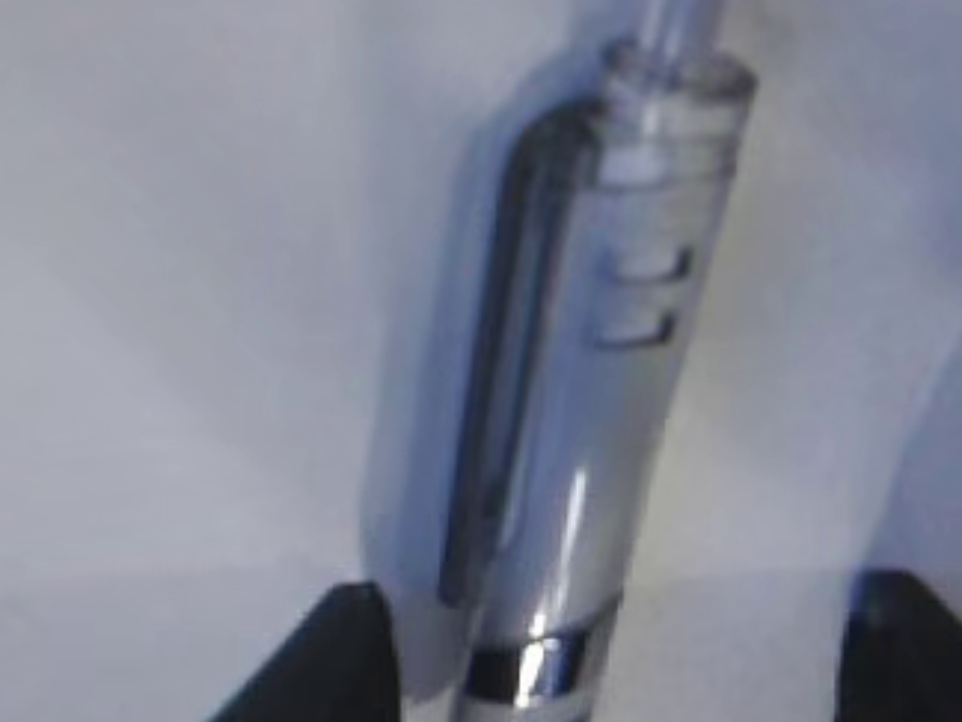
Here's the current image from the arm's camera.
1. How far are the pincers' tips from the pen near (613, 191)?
Looks like 4.1 cm.
